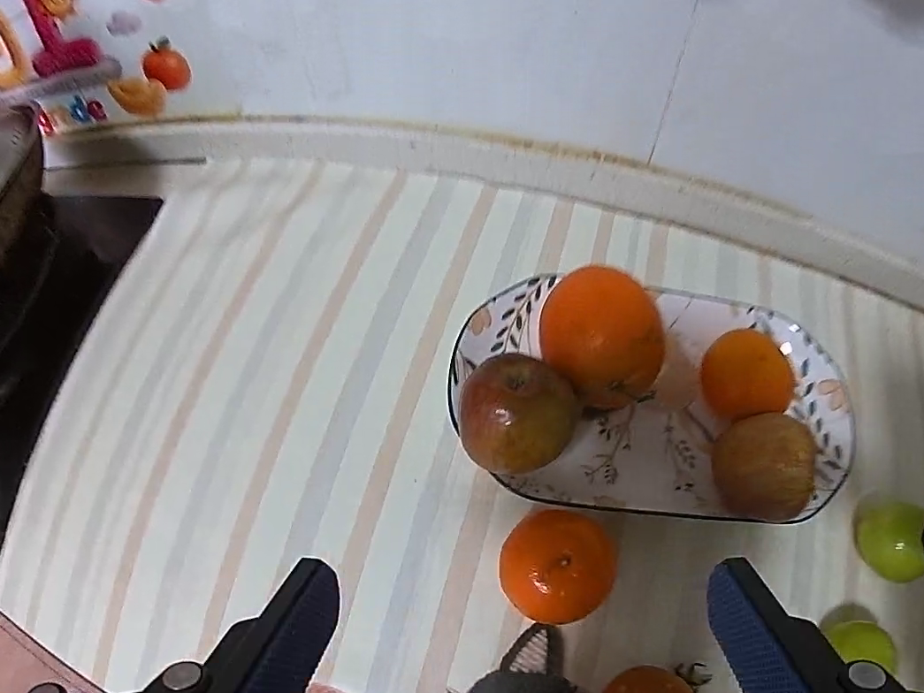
In standard image coordinates, is the x value of the oval plate @ (x=641, y=458) less than half the image width? No
Does the part of the oval plate @ (x=641, y=458) lie within pixel columns width / 2 to width? Yes
